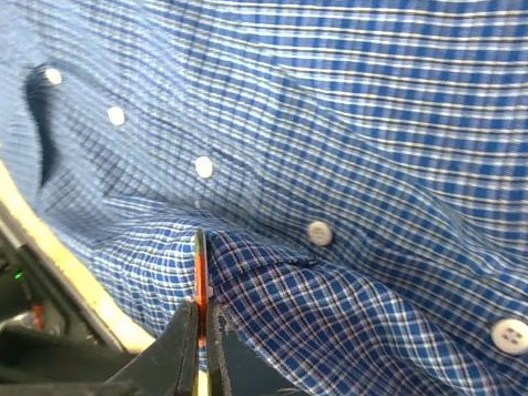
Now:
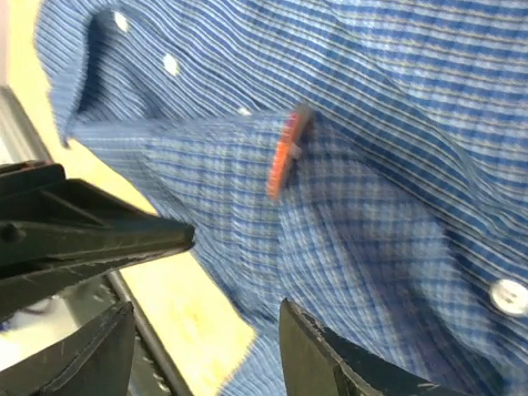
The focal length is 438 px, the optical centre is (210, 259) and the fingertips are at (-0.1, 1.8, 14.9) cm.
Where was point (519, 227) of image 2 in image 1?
[516, 267]
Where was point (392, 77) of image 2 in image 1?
[354, 131]
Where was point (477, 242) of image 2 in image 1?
[472, 280]
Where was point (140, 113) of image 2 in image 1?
[97, 170]
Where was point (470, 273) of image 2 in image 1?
[469, 313]
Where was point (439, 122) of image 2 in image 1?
[416, 177]
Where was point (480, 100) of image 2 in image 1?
[455, 151]
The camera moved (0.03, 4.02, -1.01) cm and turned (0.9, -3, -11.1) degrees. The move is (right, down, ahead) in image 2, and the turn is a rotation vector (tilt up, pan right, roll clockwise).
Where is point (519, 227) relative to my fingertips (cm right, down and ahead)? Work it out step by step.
In image 1: (516, 267)
Lens distortion: small
Without the rotation = (516, 267) rotated by (-0.9, 3, 11.1) degrees = (543, 338)
Disparity in y = 338 - 227 = 111 px
Pixels from centre = 338 - 259 = 79 px
Depth = (focal length × move down - pixels from centre × move ahead) / disparity = (438 × 4.02 - 79 × (-1.01)) / 111 = (1760.76 - (-79.79)) / 111 = 1840.55 / 111 = 16.6 cm
Right of the camera ≈ 11.9 cm
Down from the camera ≈ -1.2 cm
From the fingertips = (right, down, depth) - fingertips = (11.9, -1.2, 16.6) - (-0.1, 1.8, 14.9) = (12.0, -3.0, 1.7) cm
Between the fingers? no
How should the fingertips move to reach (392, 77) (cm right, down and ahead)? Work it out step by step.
In image 1: (354, 131)
Lens distortion: small
Without the rotation = (354, 131) rotated by (-0.9, 3, 11.1) degrees = (401, 169)
Disparity in y = 169 - 77 = 92 px
Pixels from centre = 169 - 259 = -90 px
Depth = (focal length × move down - pixels from centre × move ahead) / disparity = (438 × 4.02 - (-90) × (-1.01)) / 92 = (1760.76 - 90.9) / 92 = 1669.86 / 92 = 18.2 cm
Right of the camera = (x - centre x) × depth / focal length = (392 - 210) × 18.2 / 438 = 7.6 cm
Down from the camera = (y - centre y) × depth / focal length = (77 - 259) × 18.2 / 438 = -7.6 cm
From the fingertips = (right, down, depth) - fingertips = (7.6, -7.6, 18.2) - (-0.1, 1.8, 14.9) = (7.7, -9.4, 3.3) cm
Between the fingers? no
